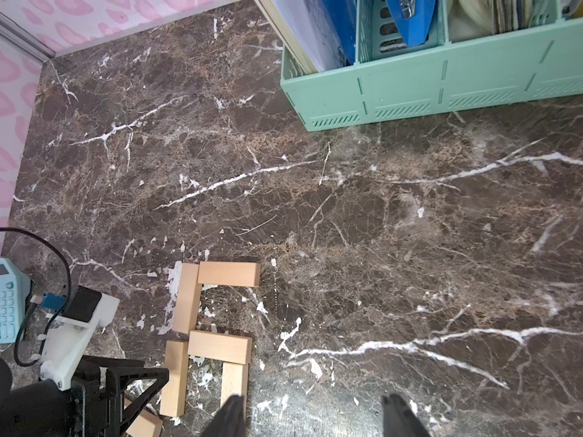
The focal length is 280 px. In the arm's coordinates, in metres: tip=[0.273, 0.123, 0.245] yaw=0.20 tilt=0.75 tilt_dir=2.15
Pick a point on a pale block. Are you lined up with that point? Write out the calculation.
Pale block: at (210, 345)
Going straight down, the gripper lands at: (383, 348)
Gap right in the image: about -0.219 m
Gap up in the image: about -0.004 m
Image right, in the arm's axes = (cos(yaw), sin(yaw)) = (cos(0.20), sin(0.20)) = (0.980, 0.199)
Image up, in the arm's axes = (-sin(yaw), cos(yaw)) = (-0.199, 0.980)
Move = gap right * image right + gap up * image up = -0.219 * (0.980, 0.199) + (-0.004) * (-0.199, 0.980) = (-0.214, -0.048) m
New position = tip + move = (0.273, 0.123) + (-0.214, -0.048) = (0.059, 0.075) m
Length of the move = sqrt((-0.214)^2 + (-0.048)^2) = 0.219 m
Lined up (within 0.02 m)? 0.219 >= 0.02, so no
